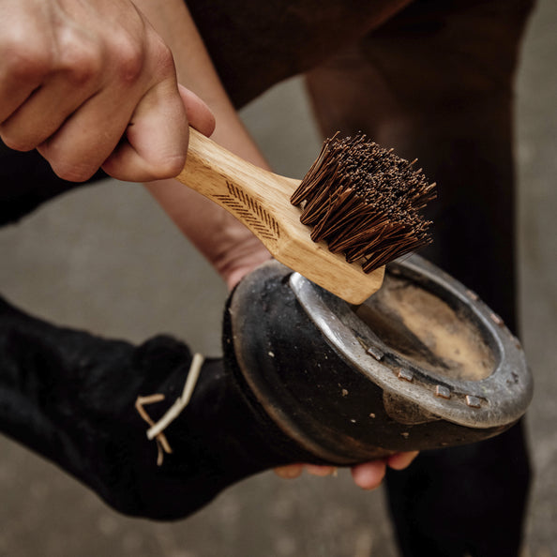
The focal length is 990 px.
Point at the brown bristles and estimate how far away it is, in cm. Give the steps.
Position in the image: (364, 202)
Edges: (313, 166), (428, 243)
Apparent size = sqrt((428 - 313)^2 + (243 - 166)^2) = 138 px
Actual size: about 6.7 cm
Depth = focal length * actual size / apparent size = 990 * 6.7 / 138 = 48.1 cm
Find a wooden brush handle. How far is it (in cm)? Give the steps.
Position in the image: (272, 217)
Edges: (189, 145), (368, 297)
Apparent size = sqrt((368 - 189)^2 + (297 - 145)^2) = 235 px
Actual size: about 11.5 cm
Depth = focal length * actual size / apparent size = 990 * 11.5 / 235 = 48.4 cm
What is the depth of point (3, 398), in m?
0.69
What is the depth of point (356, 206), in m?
0.47
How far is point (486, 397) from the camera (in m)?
0.51
